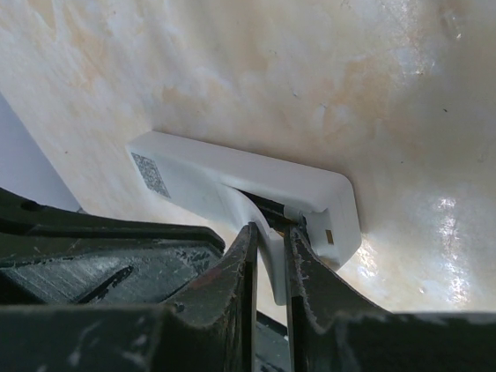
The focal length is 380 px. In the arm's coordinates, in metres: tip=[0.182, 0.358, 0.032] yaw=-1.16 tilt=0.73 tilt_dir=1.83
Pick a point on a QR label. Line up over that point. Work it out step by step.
QR label: pixel (147, 166)
Going straight down, the gripper lands at: (275, 229)
Gap right in the image ~ -0.098 m
Gap up in the image ~ -0.027 m (measured in the arm's xy plane; from this camera angle, the point appears above the landing spot)
Image right, in the arm's axes = (cos(yaw), sin(yaw)) = (cos(-1.16), sin(-1.16)) = (0.399, -0.917)
Image up, in the arm's axes = (-sin(yaw), cos(yaw)) = (0.917, 0.399)
Move = gap right * image right + gap up * image up = -0.098 * (0.399, -0.917) + (-0.027) * (0.917, 0.399) = (-0.064, 0.079) m
Goal = tip + move = (0.182, 0.358) + (-0.064, 0.079) = (0.118, 0.437) m
Length of the move = sqrt((-0.064)**2 + 0.079**2) = 0.102 m
Lined up to begin with (within 0.02 m)? 0.102 >= 0.02, so no
